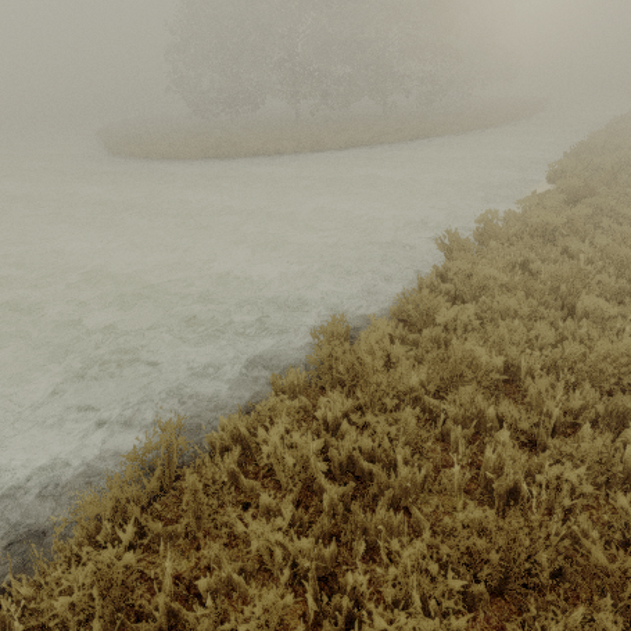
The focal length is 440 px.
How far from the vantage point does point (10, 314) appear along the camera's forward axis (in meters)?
7.67

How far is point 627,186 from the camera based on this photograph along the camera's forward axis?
1221 centimetres

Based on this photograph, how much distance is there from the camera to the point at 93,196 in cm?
1598

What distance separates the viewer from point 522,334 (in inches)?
211

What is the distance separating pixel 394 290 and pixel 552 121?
30657mm

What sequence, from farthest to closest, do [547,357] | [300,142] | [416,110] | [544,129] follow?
[416,110], [544,129], [300,142], [547,357]

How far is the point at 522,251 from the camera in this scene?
801 cm

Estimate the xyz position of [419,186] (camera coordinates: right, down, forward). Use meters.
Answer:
(3.53, -4.51, 15.51)

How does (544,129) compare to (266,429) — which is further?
(544,129)

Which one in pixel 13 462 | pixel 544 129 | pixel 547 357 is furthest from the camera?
pixel 544 129

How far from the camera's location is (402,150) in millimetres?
22351

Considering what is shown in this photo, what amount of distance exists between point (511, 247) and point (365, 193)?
25.4 ft

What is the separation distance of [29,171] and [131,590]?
25615mm

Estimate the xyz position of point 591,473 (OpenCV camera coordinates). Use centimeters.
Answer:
(216, 124, 387)

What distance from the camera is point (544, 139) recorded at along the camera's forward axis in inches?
934

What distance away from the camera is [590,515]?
3798 millimetres

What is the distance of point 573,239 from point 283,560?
764cm

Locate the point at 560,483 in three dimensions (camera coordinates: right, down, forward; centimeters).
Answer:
(186, 127, 372)

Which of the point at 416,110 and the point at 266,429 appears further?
the point at 416,110

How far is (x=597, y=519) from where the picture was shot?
3.77 m

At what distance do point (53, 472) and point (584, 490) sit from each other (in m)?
4.60

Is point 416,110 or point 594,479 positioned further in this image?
point 416,110

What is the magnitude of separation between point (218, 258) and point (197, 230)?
2459 mm
